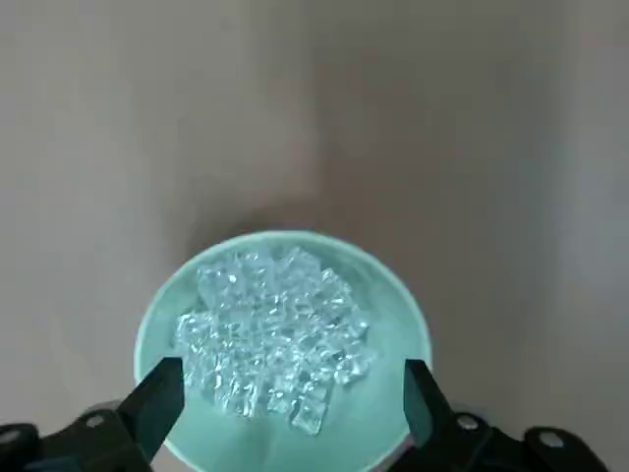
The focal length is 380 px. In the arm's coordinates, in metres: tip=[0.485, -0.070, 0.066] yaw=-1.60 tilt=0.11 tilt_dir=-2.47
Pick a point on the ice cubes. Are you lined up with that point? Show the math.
Ice cubes: at (274, 324)
Spot straight below the gripper: (296, 316)
Offset right in the picture ~ -0.012 m
Offset up in the picture ~ -0.005 m
Picture right, in the arm's axes = (cos(yaw), sin(yaw)) = (cos(-1.60), sin(-1.60)) = (-0.029, -1.000)
Picture up, in the arm's axes = (-sin(yaw), cos(yaw)) = (1.000, -0.029)
Move = offset right * picture right + offset up * picture up = -0.012 * (-0.029, -1.000) + (-0.005) * (1.000, -0.029) = (-0.005, 0.012) m
Goal = tip + move = (0.485, -0.070) + (-0.005, 0.012) = (0.480, -0.058) m
Distance to move = sqrt((-0.005)**2 + 0.012**2) = 0.013 m
Lined up (within 0.02 m)? 0.013 < 0.02, so yes
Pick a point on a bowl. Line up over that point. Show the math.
Bowl: at (392, 432)
Spot straight below the gripper: (296, 316)
Offset right in the picture ~ 0.045 m
Offset up in the picture ~ -0.045 m
Picture right, in the arm's axes = (cos(yaw), sin(yaw)) = (cos(-1.60), sin(-1.60)) = (-0.029, -1.000)
Picture up, in the arm's axes = (-sin(yaw), cos(yaw)) = (1.000, -0.029)
Move = offset right * picture right + offset up * picture up = 0.045 * (-0.029, -1.000) + (-0.045) * (1.000, -0.029) = (-0.046, -0.044) m
Goal = tip + move = (0.485, -0.070) + (-0.046, -0.044) = (0.439, -0.114) m
Distance to move = sqrt((-0.046)**2 + (-0.044)**2) = 0.064 m
Lined up before the move (within 0.02 m)? 0.064 >= 0.02, so no
